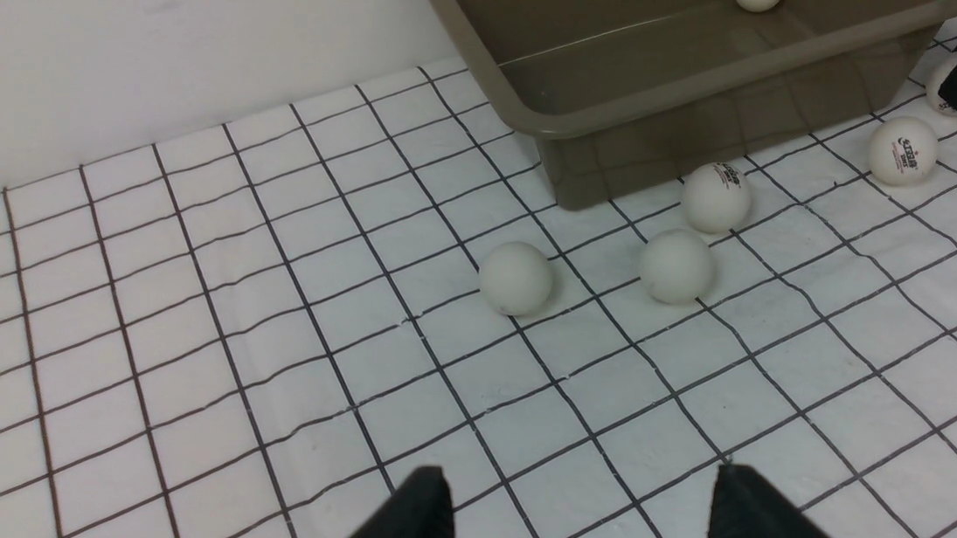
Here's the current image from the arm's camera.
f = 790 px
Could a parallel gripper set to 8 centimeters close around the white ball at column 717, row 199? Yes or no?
Yes

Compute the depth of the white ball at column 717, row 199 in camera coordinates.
44.5 centimeters, roughly.

